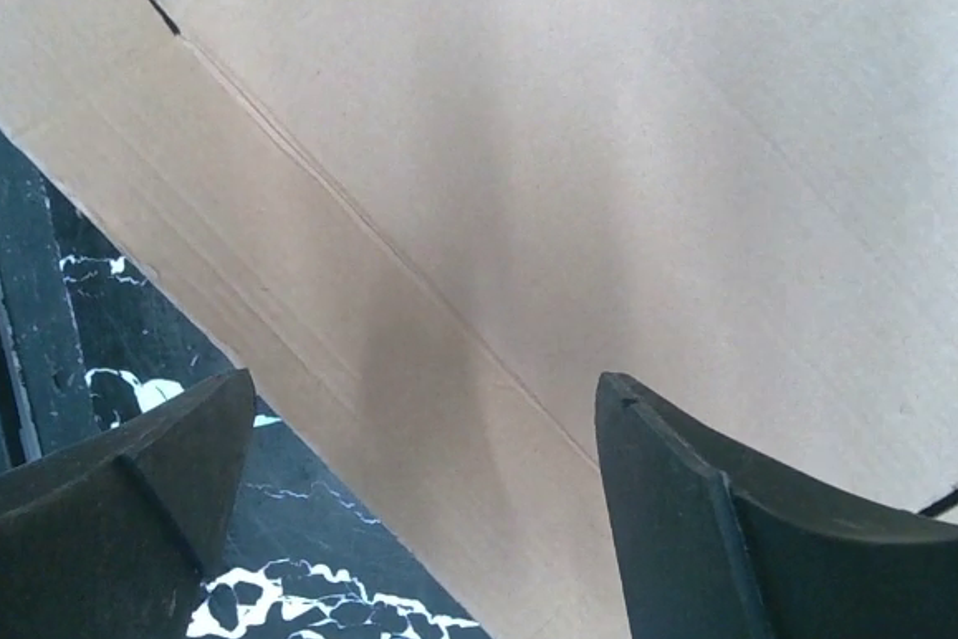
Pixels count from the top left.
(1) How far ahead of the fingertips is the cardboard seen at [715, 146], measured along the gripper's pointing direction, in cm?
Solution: Around 8 cm.
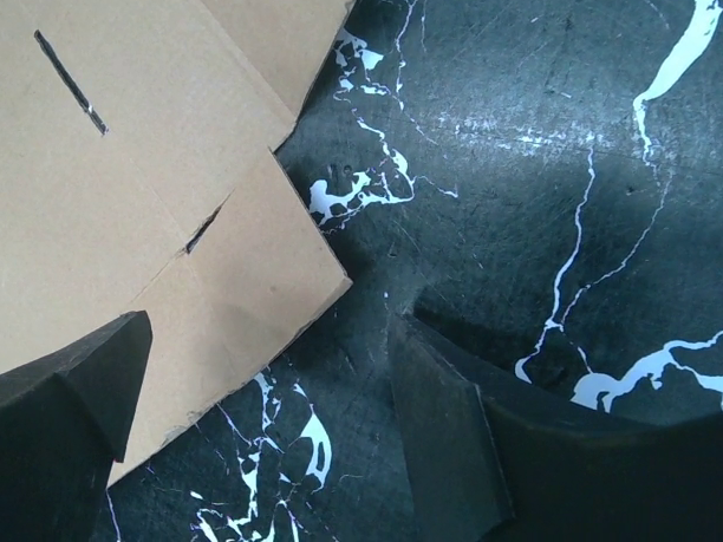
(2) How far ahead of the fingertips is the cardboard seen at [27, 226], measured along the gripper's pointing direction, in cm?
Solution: Around 9 cm.
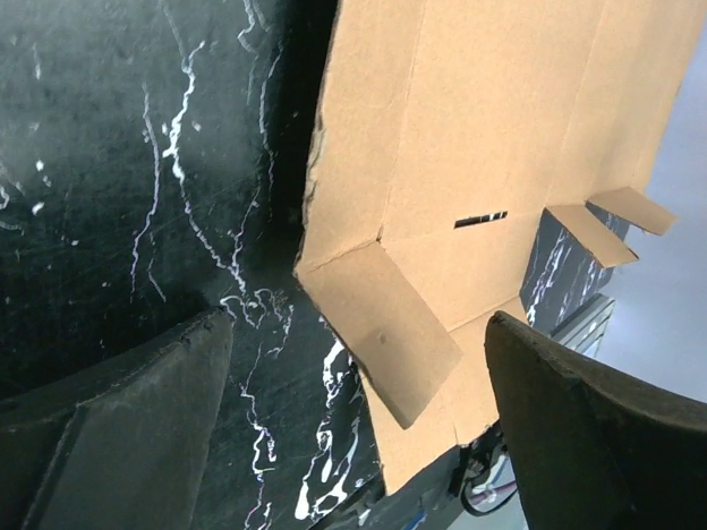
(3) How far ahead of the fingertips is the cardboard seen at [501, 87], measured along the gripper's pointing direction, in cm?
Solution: Around 13 cm.
